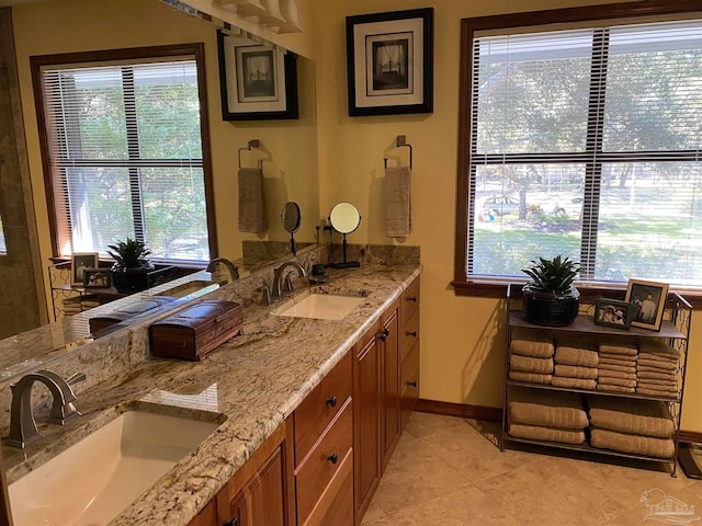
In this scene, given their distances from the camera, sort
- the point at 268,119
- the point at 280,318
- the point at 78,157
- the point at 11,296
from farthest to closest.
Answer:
1. the point at 268,119
2. the point at 280,318
3. the point at 78,157
4. the point at 11,296

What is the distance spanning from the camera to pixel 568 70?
9.16ft

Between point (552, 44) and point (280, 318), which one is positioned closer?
point (280, 318)

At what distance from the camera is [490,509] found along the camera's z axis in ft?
8.00

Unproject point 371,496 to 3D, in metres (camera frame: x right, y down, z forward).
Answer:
(0.09, 1.03, 2.35)

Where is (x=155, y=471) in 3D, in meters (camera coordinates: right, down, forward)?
(-0.48, 0.51, 1.30)

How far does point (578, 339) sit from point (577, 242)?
53 cm

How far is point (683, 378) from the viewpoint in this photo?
2.60 metres

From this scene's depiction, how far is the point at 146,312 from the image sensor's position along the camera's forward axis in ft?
5.65

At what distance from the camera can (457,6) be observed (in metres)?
2.87

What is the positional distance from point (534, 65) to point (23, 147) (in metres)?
2.47

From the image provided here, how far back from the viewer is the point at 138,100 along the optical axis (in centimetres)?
167

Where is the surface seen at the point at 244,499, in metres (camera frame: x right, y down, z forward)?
(-0.24, 0.54, 1.21)

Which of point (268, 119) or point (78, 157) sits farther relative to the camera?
point (268, 119)

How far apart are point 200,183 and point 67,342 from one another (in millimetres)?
767

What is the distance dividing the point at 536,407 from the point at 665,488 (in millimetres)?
670

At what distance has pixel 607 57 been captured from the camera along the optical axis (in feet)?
8.94

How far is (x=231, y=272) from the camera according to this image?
7.23 feet

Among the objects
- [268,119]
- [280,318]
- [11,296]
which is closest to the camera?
[11,296]

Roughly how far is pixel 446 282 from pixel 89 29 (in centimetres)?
226

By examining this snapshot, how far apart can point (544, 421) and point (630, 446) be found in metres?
0.41

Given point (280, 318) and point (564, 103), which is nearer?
point (280, 318)

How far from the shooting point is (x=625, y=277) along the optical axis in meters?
2.88
